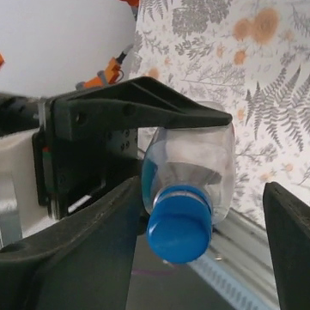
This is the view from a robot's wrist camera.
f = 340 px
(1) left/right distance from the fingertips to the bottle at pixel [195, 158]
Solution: Left 0.5cm.
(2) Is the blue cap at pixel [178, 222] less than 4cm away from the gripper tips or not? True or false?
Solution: True.
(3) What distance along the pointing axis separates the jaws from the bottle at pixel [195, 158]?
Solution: 3.7cm.
